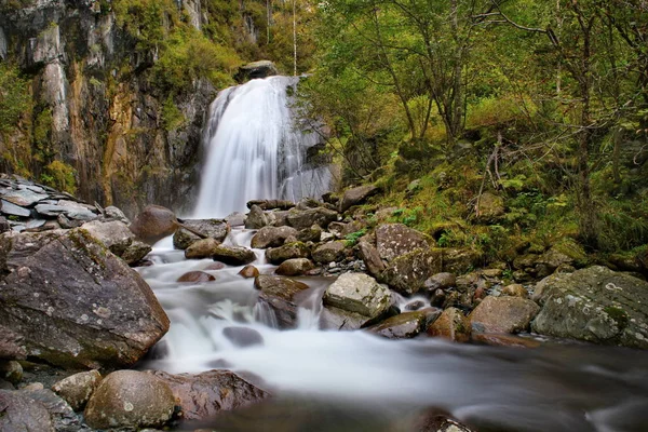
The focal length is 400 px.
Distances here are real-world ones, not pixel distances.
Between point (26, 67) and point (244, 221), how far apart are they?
11459 millimetres

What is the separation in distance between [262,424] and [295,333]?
1832mm

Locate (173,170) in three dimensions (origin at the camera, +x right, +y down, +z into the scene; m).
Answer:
(-6.66, -2.03, 17.52)

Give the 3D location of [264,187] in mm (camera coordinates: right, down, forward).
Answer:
(-2366, -1130, 15633)

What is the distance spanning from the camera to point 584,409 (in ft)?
11.3

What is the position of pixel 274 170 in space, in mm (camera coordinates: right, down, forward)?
(-1989, -1858, 16031)

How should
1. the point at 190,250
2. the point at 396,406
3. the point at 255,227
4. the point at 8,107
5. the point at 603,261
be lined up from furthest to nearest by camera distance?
the point at 8,107 > the point at 255,227 > the point at 190,250 > the point at 603,261 > the point at 396,406

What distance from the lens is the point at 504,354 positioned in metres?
4.41

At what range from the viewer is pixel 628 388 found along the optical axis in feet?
12.3

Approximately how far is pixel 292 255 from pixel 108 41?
15.3 metres

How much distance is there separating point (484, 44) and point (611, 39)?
3.53 metres

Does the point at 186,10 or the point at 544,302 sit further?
the point at 186,10

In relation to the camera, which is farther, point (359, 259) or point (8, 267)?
point (359, 259)

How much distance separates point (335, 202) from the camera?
39.2 feet

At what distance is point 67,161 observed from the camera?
15.6 m

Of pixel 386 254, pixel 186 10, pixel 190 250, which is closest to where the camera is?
pixel 386 254

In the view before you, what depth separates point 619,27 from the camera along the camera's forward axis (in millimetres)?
3613

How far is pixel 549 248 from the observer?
5891 mm

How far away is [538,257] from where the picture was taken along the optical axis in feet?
19.2

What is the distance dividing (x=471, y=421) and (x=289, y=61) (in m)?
28.7

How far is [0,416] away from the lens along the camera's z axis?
2.48 m

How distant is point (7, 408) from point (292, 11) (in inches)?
1370

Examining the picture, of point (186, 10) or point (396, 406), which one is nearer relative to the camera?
point (396, 406)
